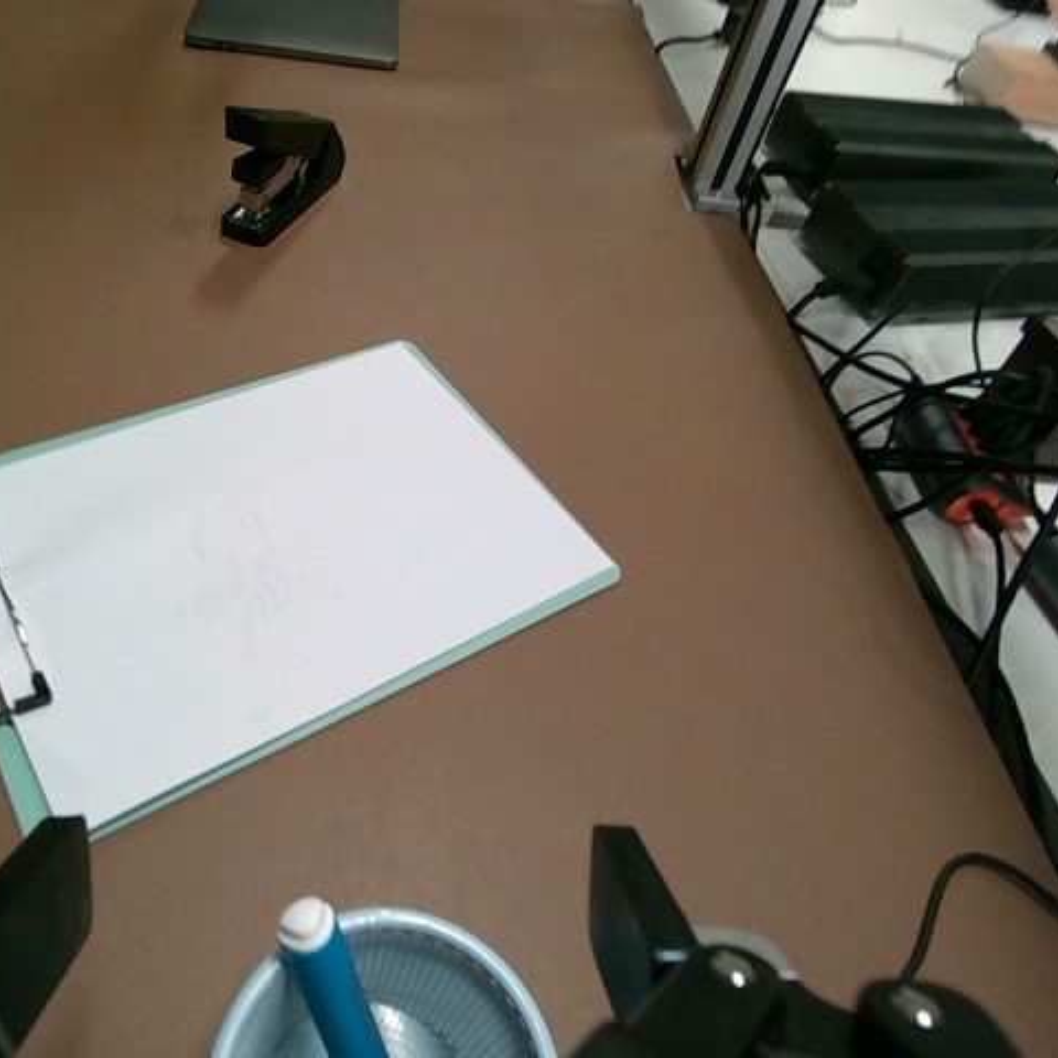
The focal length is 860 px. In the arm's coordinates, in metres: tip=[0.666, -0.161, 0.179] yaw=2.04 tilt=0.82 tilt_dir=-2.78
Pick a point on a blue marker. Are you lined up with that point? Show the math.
Blue marker: pixel (314, 946)
Spot straight below the gripper: (320, 1025)
Error right in the picture ≈ -0.005 m
Error up in the picture ≈ -0.014 m (measured parallel to the ground, though from here the point appears above the landing spot)
Picture right, in the arm's axes = (cos(yaw), sin(yaw)) = (cos(2.04), sin(2.04)) = (-0.452, 0.892)
Picture up, in the arm's axes = (-sin(yaw), cos(yaw)) = (-0.892, -0.452)
Move = error right * picture right + error up * picture up = -0.005 * (-0.452, 0.892) + (-0.014) * (-0.892, -0.452) = (0.015, 0.002) m
Target = tip + move = (0.666, -0.161) + (0.015, 0.002) = (0.681, -0.159) m
Distance to move = sqrt(0.015^2 + 0.002^2) = 0.015 m
Lined up (within 0.02 m)? 0.015 < 0.02, so yes
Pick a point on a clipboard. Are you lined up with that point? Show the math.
Clipboard: pixel (195, 583)
Spot straight below the gripper: (320, 1025)
Error right in the picture ≈ -0.069 m
Error up in the picture ≈ 0.191 m
Picture right, in the arm's axes = (cos(yaw), sin(yaw)) = (cos(2.04), sin(2.04)) = (-0.452, 0.892)
Picture up, in the arm's axes = (-sin(yaw), cos(yaw)) = (-0.892, -0.452)
Move = error right * picture right + error up * picture up = -0.069 * (-0.452, 0.892) + 0.191 * (-0.892, -0.452) = (-0.139, -0.148) m
Target = tip + move = (0.666, -0.161) + (-0.139, -0.148) = (0.527, -0.309) m
Distance to move = sqrt((-0.139)^2 + (-0.148)^2) = 0.203 m
Lined up (within 0.02 m)? 0.203 >= 0.02, so no
